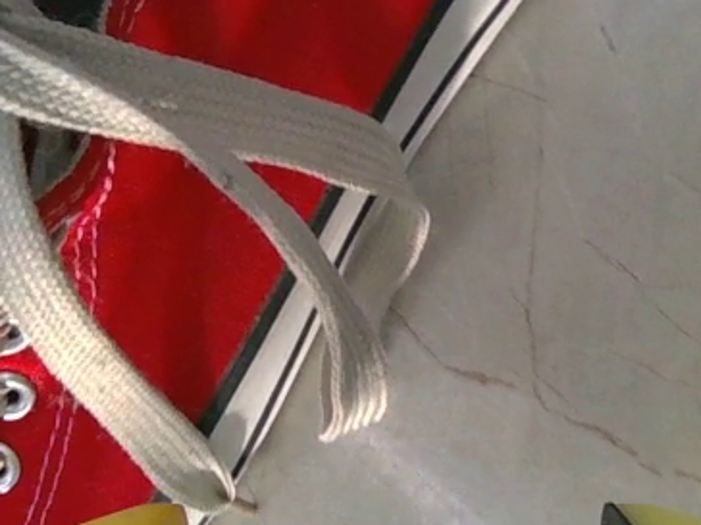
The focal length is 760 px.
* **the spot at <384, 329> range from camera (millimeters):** 141
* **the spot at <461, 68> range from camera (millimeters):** 124
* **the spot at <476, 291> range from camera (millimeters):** 133
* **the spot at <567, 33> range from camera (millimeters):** 121
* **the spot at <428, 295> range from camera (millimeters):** 137
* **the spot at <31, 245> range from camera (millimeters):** 96
